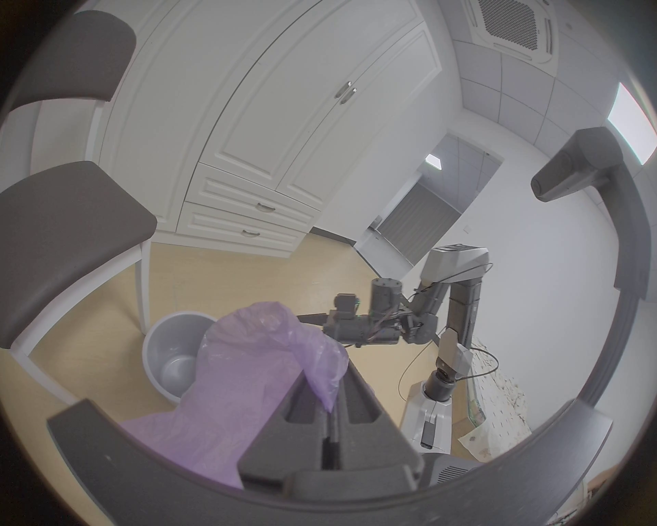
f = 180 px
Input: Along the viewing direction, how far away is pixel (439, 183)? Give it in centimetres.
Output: 484 centimetres
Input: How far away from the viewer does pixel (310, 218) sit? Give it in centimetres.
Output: 115 centimetres
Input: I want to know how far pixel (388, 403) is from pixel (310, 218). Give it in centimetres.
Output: 124 centimetres
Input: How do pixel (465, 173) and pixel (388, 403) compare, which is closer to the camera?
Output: pixel (388, 403)
